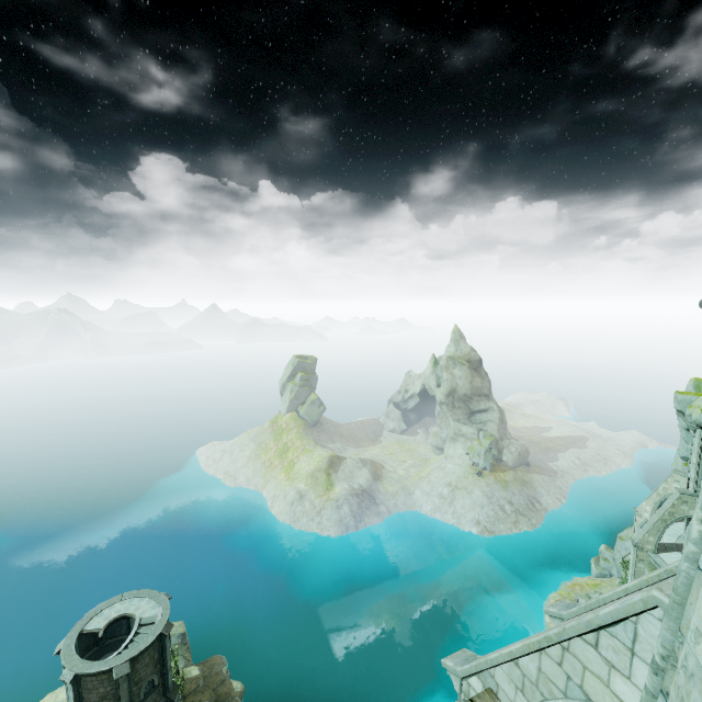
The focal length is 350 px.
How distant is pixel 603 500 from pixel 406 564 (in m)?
45.7

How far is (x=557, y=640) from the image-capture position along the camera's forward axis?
6664mm

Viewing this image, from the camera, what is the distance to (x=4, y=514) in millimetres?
74875

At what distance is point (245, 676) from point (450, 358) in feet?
209

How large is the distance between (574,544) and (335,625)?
42215mm

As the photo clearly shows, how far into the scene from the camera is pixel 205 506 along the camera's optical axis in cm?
7312

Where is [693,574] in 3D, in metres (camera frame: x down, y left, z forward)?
(1.07, -1.64, 1.68)

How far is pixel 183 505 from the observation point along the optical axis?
7488 centimetres

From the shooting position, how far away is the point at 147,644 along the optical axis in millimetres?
25125

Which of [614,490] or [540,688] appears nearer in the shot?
[540,688]

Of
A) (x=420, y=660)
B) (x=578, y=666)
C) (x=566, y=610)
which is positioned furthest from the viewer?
(x=420, y=660)

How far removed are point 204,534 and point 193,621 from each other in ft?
59.8

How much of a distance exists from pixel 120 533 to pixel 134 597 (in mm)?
48709

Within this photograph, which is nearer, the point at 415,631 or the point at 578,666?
the point at 578,666

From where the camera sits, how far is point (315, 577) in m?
54.2

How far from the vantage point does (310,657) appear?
46812 mm

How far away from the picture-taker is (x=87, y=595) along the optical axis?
183ft

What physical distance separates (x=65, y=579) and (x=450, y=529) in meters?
66.2

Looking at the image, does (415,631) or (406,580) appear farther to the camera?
(406,580)

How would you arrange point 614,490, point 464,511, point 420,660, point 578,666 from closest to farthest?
point 578,666
point 420,660
point 464,511
point 614,490

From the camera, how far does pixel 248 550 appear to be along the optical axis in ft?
204

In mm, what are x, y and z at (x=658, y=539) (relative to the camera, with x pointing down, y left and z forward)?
(17853, -29200, 33312)

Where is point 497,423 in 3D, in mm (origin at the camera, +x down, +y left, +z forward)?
(16002, -32123, 77000)
